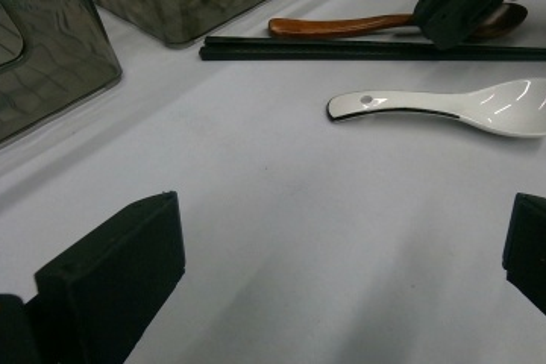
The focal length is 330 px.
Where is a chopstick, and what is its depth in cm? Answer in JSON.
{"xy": [223, 49], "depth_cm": 19.6}
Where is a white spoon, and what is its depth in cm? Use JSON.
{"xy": [531, 108], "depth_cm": 17.9}
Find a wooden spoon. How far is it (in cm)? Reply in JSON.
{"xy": [507, 17], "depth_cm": 22.4}
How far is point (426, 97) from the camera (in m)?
0.17
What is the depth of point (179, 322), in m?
0.11
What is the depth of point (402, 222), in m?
0.15
